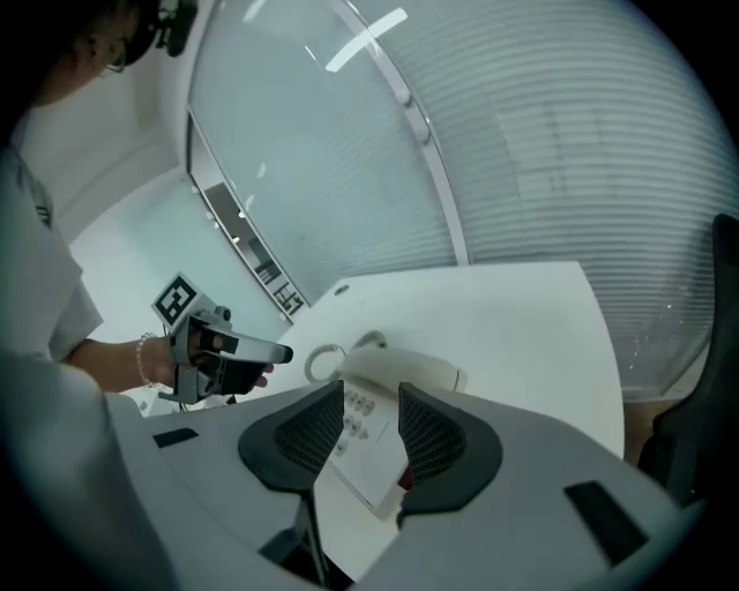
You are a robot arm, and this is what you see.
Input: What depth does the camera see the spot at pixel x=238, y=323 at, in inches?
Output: Its depth is about 61.5 inches.
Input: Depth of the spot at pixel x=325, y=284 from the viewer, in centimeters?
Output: About 90.4 centimeters.
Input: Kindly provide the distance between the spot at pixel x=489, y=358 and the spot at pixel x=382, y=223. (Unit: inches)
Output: Roughly 18.2 inches.
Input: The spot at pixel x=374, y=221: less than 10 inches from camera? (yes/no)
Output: No
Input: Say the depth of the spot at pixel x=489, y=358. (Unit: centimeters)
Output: The depth is 22.4 centimeters.
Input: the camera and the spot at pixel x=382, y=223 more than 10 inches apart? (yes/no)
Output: Yes
